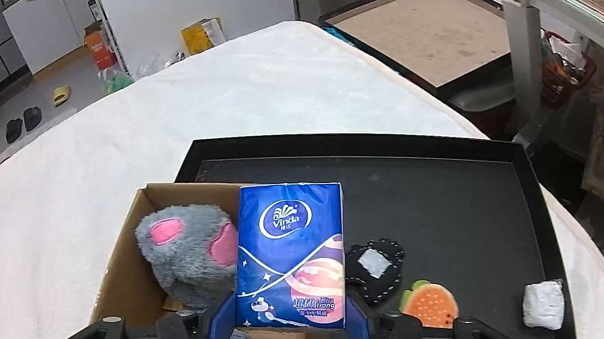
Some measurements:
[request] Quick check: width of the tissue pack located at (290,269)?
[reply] 0.045 m
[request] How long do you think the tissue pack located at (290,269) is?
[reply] 0.063 m
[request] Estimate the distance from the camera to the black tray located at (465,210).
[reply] 0.334 m
